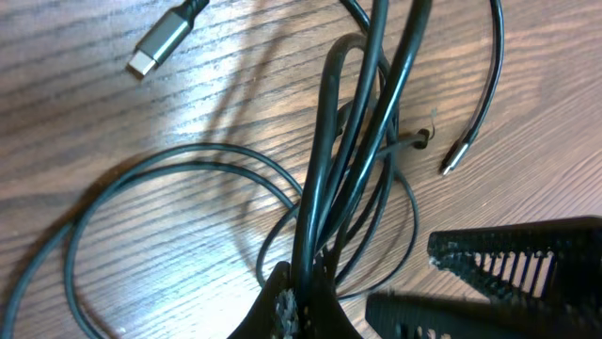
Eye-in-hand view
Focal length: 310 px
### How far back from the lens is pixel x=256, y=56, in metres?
0.150 metres

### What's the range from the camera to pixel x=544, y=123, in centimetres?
29.0 centimetres

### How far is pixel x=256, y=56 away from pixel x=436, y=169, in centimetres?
15.9 centimetres

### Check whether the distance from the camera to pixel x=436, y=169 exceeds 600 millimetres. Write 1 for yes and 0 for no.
0

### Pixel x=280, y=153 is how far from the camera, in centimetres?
16.8 centimetres

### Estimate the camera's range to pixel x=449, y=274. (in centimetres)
27.1 centimetres

